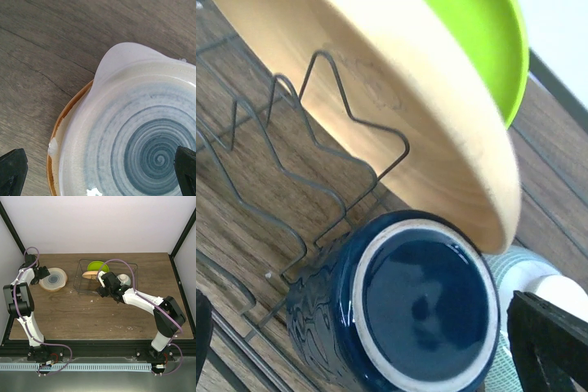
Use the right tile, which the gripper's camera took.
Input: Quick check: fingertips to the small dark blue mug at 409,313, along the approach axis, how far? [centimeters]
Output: Close to 2.3 cm.
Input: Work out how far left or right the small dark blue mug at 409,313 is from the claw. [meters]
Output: 0.020 m right.
